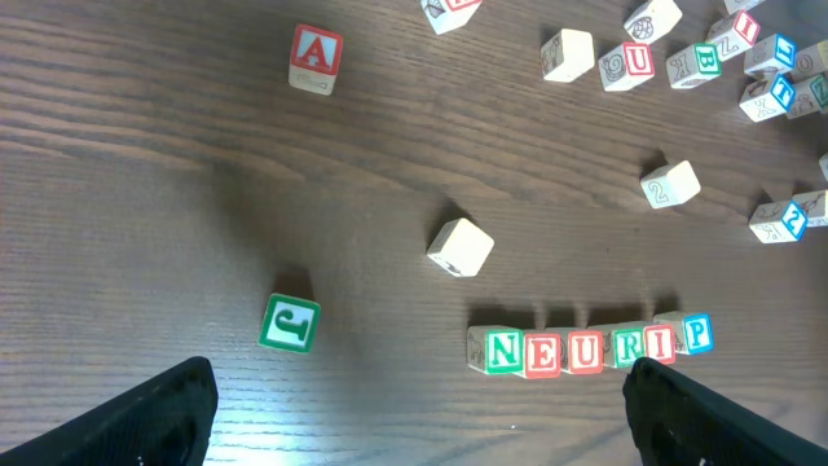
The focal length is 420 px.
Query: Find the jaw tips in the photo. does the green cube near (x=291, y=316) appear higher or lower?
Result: higher
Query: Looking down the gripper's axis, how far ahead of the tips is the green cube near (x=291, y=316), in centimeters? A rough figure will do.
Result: 13
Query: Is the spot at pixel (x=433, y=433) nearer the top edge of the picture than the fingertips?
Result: no
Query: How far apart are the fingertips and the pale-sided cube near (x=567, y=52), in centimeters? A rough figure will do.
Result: 32
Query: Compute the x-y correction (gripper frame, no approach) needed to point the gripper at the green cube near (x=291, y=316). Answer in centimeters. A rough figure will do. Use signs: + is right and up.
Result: (-7, -8)
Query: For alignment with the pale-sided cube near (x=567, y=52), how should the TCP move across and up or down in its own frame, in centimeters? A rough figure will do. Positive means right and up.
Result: (12, 6)
